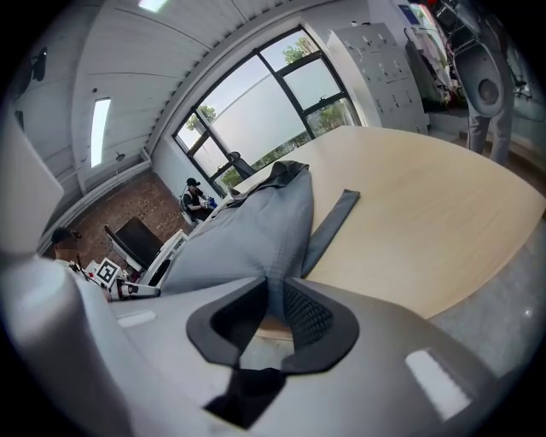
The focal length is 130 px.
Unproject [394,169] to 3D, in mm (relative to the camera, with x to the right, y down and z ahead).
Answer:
(180, -72, 152)

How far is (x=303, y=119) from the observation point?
1901 millimetres

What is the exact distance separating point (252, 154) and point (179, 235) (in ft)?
6.555

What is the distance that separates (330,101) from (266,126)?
1220 mm

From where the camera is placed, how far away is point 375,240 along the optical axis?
105 millimetres

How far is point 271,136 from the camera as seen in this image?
220.1 cm

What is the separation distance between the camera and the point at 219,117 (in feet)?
6.733

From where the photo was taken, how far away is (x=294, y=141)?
2.209 meters

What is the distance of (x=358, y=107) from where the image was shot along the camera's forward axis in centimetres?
143.9

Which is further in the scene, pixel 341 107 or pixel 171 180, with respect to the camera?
pixel 171 180

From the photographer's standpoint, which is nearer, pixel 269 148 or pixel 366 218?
pixel 366 218

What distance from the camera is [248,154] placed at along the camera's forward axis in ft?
8.141

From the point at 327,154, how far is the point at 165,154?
359.8 cm

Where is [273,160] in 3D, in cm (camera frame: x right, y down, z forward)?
(-9.0, -113.5, 249.8)

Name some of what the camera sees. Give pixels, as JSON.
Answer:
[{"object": "cloth", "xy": [257, 231]}]

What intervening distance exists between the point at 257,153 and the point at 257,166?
29.2cm

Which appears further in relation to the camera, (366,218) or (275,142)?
(275,142)

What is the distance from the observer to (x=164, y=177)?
269.1cm
